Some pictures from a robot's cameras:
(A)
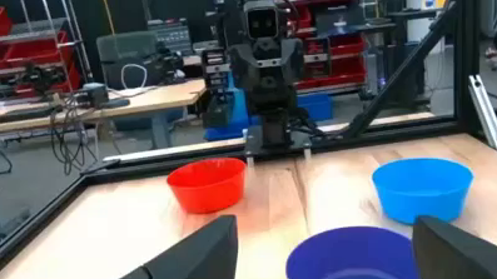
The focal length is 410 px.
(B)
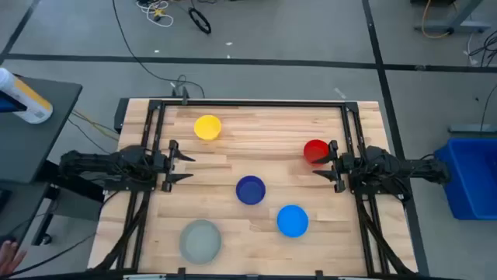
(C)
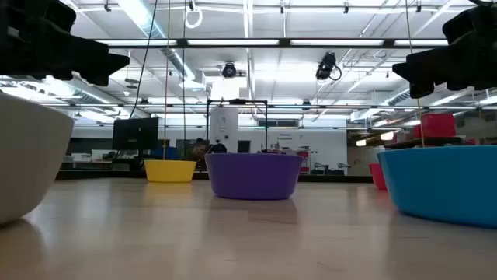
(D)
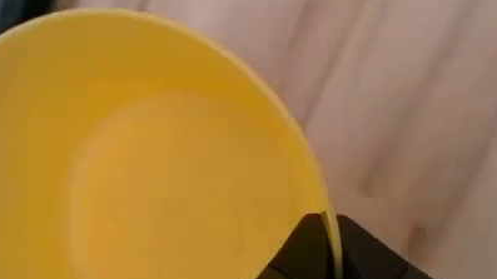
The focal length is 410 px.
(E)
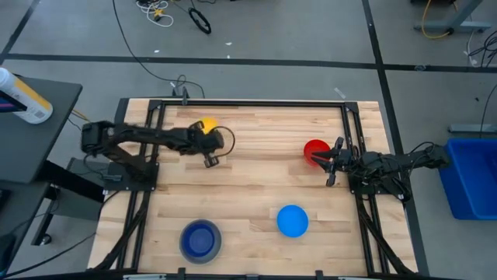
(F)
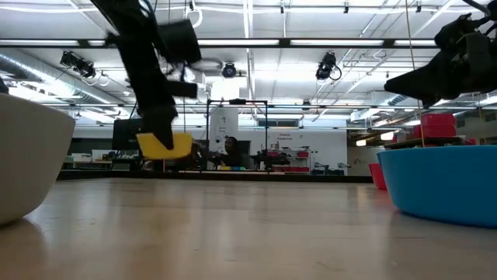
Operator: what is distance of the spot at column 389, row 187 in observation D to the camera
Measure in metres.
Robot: 0.16 m
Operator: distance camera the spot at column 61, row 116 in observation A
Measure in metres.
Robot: 2.17 m
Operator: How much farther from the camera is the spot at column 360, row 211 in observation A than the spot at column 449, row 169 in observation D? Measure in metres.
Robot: 0.37 m
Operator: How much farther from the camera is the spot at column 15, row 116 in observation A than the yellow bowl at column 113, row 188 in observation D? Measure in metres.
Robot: 2.07 m
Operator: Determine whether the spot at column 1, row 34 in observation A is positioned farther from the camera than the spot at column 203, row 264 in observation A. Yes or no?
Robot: Yes
